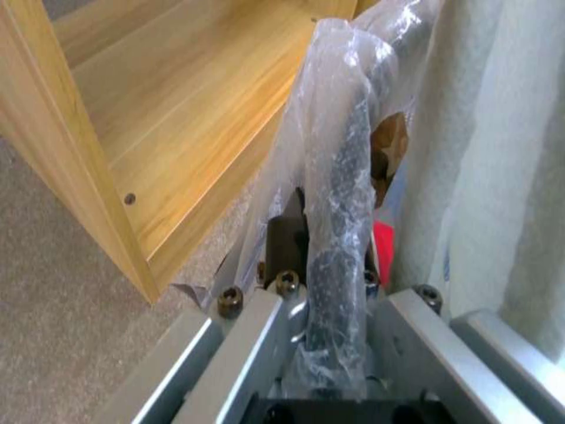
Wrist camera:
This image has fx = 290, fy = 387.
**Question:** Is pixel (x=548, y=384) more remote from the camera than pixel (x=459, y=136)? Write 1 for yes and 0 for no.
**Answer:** 0

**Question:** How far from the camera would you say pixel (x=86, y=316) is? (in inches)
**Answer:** 16.2 in.

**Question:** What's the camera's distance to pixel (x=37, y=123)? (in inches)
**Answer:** 10.4 in.

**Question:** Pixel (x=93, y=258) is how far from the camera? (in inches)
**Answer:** 17.6 in.

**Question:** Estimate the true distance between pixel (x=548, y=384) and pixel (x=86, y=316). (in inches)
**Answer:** 19.5 in.

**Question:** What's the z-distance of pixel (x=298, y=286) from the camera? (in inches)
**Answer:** 4.1 in.

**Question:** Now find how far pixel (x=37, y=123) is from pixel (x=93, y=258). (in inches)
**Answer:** 9.0 in.

